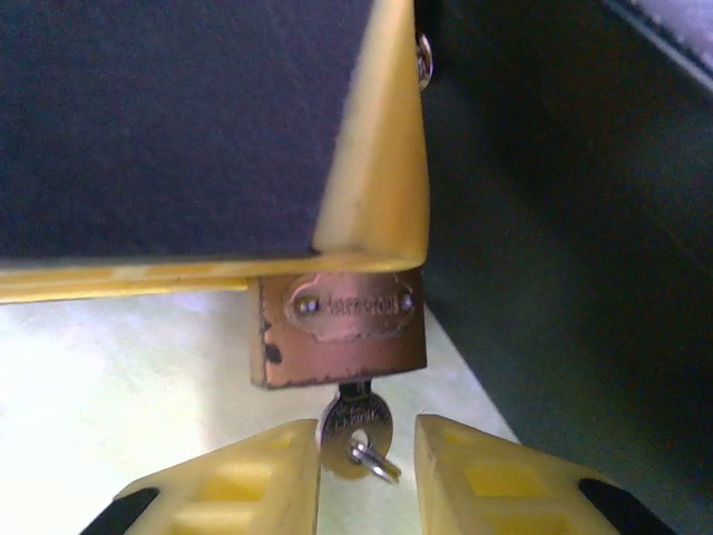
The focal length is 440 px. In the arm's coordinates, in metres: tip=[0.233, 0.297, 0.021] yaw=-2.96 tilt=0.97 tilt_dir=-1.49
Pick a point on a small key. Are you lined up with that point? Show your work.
Small key: at (358, 411)
Where the gripper would land if lowered vertically: (367, 438)
Gap right in the image ~ -0.004 m
Gap up in the image ~ 0.002 m
Image right, in the arm's axes = (cos(yaw), sin(yaw)) = (cos(-2.96), sin(-2.96)) = (-0.984, -0.181)
Image up, in the arm's axes = (-sin(yaw), cos(yaw)) = (0.181, -0.984)
Move = gap right * image right + gap up * image up = -0.004 * (-0.984, -0.181) + 0.002 * (0.181, -0.984) = (0.004, -0.001) m
Goal = tip + move = (0.233, 0.297) + (0.004, -0.001) = (0.237, 0.296) m
Distance to move = sqrt(0.004**2 + (-0.001)**2) = 0.004 m
Lined up (within 0.02 m)? 0.004 < 0.02, so yes
